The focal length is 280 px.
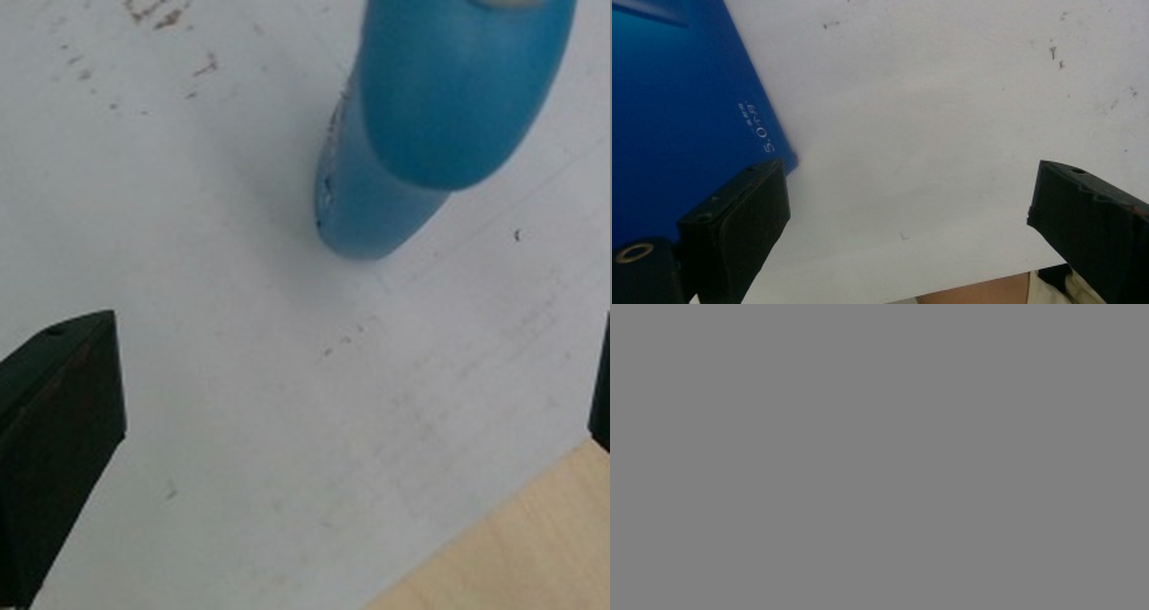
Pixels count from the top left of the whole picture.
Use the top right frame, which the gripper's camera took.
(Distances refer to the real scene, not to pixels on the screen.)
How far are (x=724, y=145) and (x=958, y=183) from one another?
0.154m

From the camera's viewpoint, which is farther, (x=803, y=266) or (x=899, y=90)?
(x=803, y=266)

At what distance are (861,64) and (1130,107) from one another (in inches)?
7.17

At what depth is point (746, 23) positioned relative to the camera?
0.586 feet

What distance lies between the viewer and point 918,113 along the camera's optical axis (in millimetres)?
191

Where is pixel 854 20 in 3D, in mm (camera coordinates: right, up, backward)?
(-17, 84, -175)

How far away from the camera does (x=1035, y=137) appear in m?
0.192

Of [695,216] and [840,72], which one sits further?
[840,72]

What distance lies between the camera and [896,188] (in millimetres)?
209

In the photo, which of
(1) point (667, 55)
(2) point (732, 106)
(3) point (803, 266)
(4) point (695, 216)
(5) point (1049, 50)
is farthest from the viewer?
(3) point (803, 266)

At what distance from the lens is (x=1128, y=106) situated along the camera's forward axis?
182mm

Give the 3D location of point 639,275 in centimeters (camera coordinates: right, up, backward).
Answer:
(-4.5, -2.3, -5.1)

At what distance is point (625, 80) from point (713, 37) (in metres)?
0.070

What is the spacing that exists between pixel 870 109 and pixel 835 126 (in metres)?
0.027

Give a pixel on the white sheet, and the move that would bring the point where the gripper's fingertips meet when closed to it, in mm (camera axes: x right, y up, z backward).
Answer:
(929, 127), offset (24, 25, -80)

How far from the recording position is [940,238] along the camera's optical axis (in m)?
0.220

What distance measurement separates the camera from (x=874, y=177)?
0.679ft

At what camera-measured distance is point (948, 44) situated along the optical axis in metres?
0.177
